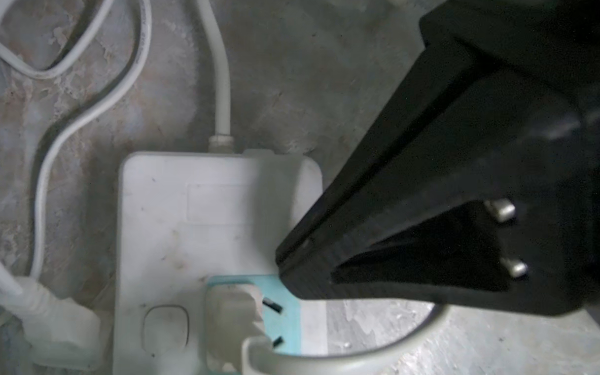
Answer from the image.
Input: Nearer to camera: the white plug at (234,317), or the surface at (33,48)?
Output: the white plug at (234,317)
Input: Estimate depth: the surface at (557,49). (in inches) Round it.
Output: 3in
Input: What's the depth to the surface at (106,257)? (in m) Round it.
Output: 0.13m
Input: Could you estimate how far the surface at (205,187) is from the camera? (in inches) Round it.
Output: 5in
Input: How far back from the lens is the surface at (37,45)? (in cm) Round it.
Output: 13cm
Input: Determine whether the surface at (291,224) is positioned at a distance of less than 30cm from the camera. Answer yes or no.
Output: yes
